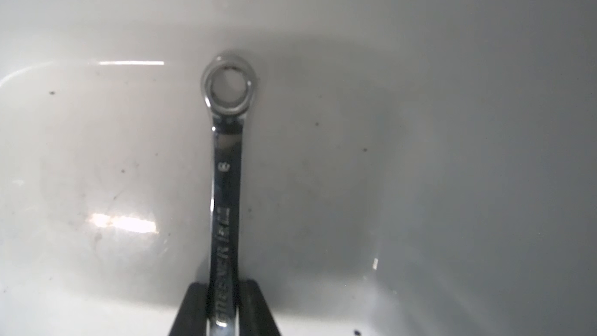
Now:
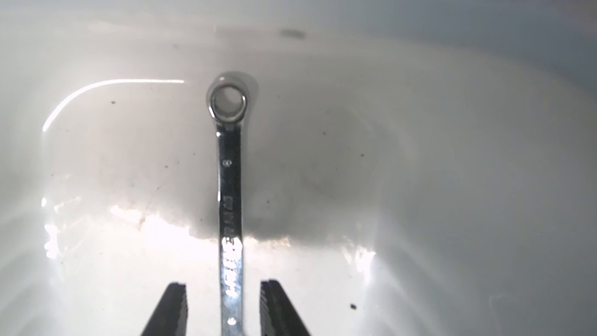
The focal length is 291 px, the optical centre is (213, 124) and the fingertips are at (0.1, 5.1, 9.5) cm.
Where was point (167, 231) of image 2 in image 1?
[128, 250]
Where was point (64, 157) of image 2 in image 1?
out of view
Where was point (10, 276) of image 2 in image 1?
out of view
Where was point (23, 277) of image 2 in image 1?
out of view
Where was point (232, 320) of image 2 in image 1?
out of view
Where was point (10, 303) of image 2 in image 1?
out of view
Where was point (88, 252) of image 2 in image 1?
[35, 277]
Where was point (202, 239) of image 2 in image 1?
[170, 257]
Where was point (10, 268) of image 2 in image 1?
out of view
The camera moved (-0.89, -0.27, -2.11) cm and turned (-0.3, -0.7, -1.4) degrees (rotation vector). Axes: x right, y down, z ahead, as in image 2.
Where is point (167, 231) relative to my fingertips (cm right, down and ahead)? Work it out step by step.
In image 1: (128, 250)
Lens distortion: small
With the camera's turn undone = (128, 250) rotated by (0.3, 0.7, 1.4) degrees = (129, 246)
Shift in x = 129 - 167 = -38 px
Pixels from centre = 129 - 213 = -84 px
Depth = (focal length * move right - pixels from centre * move ahead) / shift = (291 * (-0.89) - (-84) * (-2.11)) / (-38) = (-258.99 - 177.24) / (-38) = -436.23 / (-38) = 11.5 cm
Right of the camera: about -1.8 cm
Down from the camera: about 3.9 cm
From the fingertips = (right, down, depth) - fingertips = (-1.8, 3.9, 11.5) - (0.1, 5.1, 9.5) = (-1.9, -1.2, 2.0) cm
If I closed now, would that point be between the fingertips? no
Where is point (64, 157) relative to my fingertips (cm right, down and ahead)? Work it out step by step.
In image 1: out of view, so can't triangulate
Estimated depth: about 11.2 cm
Right of the camera = (x - centre x) * depth / focal length = (64 - 213) * 11.2 / 291 = -5.7 cm
Down from the camera = (y - centre y) * depth / focal length = (157 - 124) * 11.2 / 291 = 1.3 cm
From the fingertips = (right, down, depth) - fingertips = (-5.7, 1.3, 11.2) - (0.1, 5.1, 9.5) = (-5.8, -3.8, 1.7) cm
If I closed now, would that point be between the fingertips? no
